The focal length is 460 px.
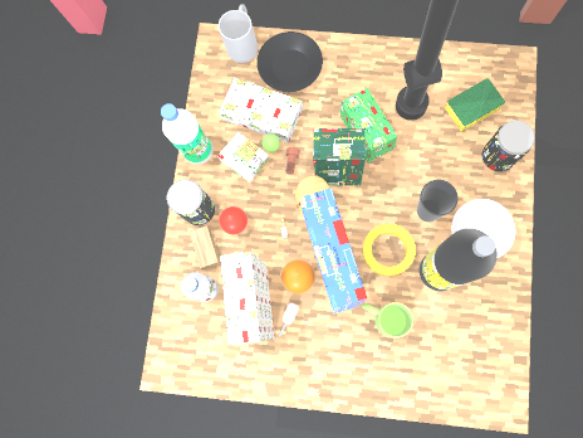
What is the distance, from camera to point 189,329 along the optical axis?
100.2 centimetres

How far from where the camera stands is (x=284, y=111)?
41.71 inches

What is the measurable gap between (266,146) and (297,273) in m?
0.300

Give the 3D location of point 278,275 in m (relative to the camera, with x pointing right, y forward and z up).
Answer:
(-0.029, 1.012, -0.123)

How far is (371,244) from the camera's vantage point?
984 millimetres

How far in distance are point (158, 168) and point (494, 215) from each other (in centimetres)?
153.9

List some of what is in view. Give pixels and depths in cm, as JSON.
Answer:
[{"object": "sponge", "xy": [474, 105], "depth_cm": 102.6}, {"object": "cup", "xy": [436, 200], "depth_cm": 100.4}, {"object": "box", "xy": [333, 251], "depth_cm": 73.3}]

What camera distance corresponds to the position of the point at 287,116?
1056 millimetres

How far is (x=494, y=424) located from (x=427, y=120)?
0.674 metres

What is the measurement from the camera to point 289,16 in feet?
7.291

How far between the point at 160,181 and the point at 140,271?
0.401m

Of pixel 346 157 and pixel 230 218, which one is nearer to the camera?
pixel 346 157

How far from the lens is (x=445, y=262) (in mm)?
759

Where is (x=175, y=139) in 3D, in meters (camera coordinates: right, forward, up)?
(-0.232, 0.953, 0.159)

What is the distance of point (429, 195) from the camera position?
3.254 ft

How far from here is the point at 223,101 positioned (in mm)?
1120

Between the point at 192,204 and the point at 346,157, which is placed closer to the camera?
the point at 346,157
